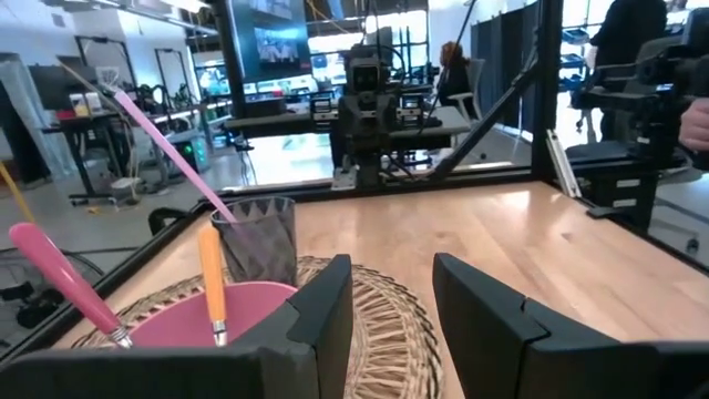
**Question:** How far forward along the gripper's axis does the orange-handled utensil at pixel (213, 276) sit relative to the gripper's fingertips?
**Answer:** 17.7 centimetres

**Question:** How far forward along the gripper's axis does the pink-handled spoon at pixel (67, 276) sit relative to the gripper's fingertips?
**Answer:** 11.8 centimetres

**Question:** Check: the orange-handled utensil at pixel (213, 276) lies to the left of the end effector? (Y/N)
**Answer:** Y

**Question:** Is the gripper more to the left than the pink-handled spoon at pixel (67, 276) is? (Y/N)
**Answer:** N

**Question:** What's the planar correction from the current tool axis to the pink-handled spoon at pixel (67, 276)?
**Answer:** left 21.3 centimetres; down 7.8 centimetres

